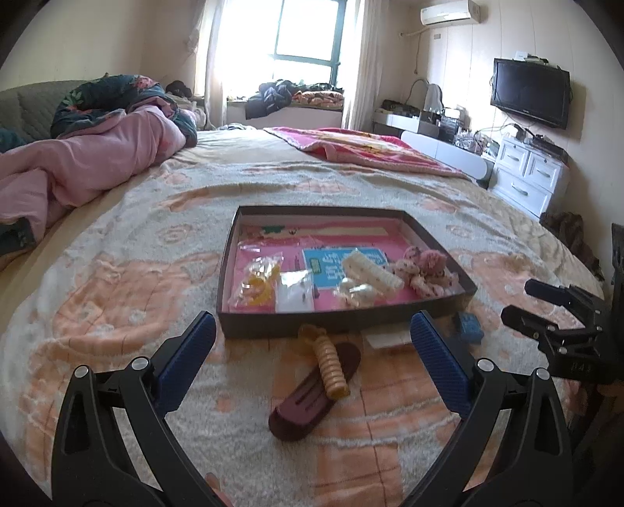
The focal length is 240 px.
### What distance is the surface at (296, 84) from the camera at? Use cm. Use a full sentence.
The camera depth at the surface at (296, 84) is 250.1 cm.

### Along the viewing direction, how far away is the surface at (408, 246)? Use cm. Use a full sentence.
The camera sees the surface at (408, 246) at a depth of 39.2 cm.

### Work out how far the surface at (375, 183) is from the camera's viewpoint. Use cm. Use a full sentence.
The surface at (375, 183) appears at a camera distance of 66.1 cm.

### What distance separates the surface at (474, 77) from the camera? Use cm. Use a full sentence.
The surface at (474, 77) is at a depth of 147.8 cm.

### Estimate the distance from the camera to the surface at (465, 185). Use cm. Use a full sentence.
The camera sees the surface at (465, 185) at a depth of 85.1 cm.

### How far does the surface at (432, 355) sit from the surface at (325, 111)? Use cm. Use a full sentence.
The vector from the surface at (325, 111) to the surface at (432, 355) has a length of 301.1 cm.

